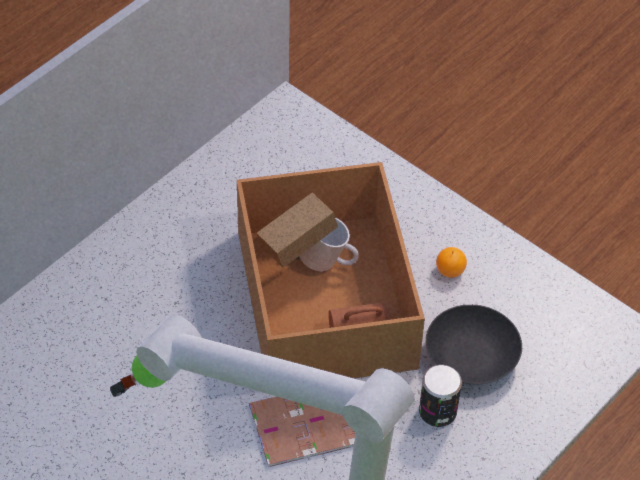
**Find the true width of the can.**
Around 0.07 m.

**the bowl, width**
Around 0.18 m.

